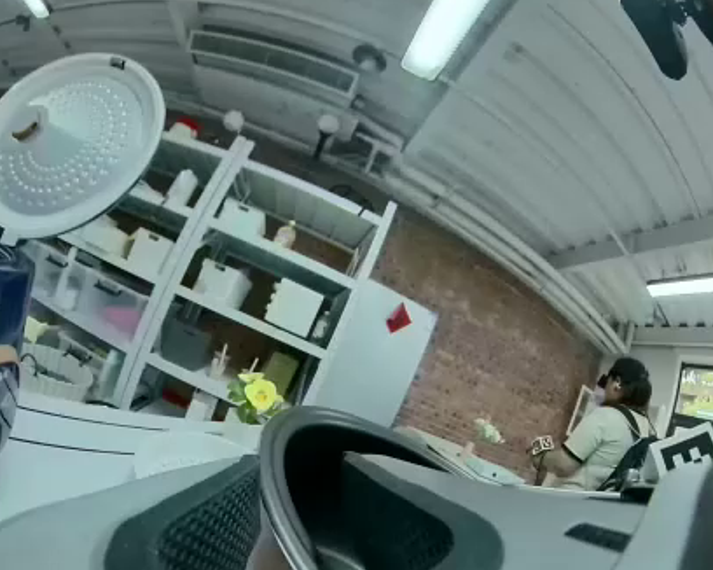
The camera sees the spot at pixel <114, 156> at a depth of 21cm.
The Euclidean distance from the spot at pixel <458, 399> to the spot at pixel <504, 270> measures 136cm.
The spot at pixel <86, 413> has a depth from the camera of 24cm.
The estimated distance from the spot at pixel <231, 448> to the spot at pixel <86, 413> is 25cm.
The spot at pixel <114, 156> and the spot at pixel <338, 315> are 132cm apart.
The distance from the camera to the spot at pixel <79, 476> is 14cm.
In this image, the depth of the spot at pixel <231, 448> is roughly 32cm.
